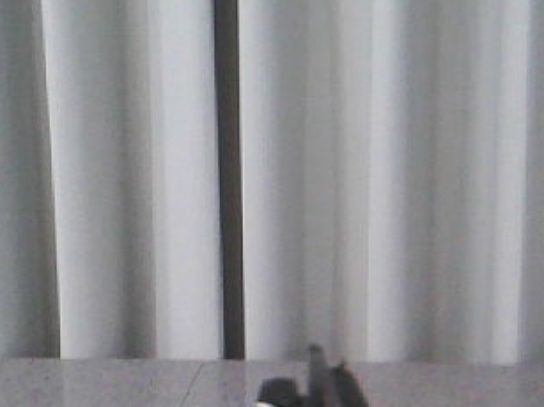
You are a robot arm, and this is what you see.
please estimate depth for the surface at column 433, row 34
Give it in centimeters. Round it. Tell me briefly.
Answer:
The camera is separated from the surface at column 433, row 34 by 75 cm.
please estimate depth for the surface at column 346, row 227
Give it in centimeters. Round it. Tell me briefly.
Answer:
The camera is separated from the surface at column 346, row 227 by 81 cm.
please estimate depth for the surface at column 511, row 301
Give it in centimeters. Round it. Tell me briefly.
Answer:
The camera is separated from the surface at column 511, row 301 by 78 cm.
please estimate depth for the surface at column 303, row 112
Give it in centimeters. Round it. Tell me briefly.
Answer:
The camera is separated from the surface at column 303, row 112 by 79 cm.
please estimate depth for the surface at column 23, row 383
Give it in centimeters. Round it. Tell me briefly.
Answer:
The camera is separated from the surface at column 23, row 383 by 77 cm.
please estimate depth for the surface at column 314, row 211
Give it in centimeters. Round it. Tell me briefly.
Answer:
The camera is separated from the surface at column 314, row 211 by 81 cm.
